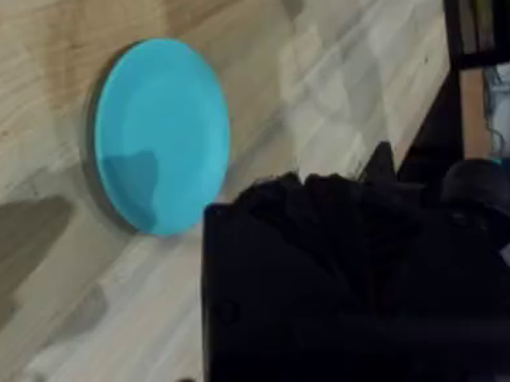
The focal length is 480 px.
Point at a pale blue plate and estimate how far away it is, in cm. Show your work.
Location: (161, 132)
Edges: (161, 38), (161, 234)
Size in pixels = 234 - 38 = 196 px
Actual size ≈ 11.3 cm
Distance from the camera = focal length * actual size / size in pixels = 480 * 11.3 / 196 = 27.7 cm
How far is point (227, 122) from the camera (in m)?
0.328
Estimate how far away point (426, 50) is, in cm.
75.1
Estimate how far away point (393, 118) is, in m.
0.627
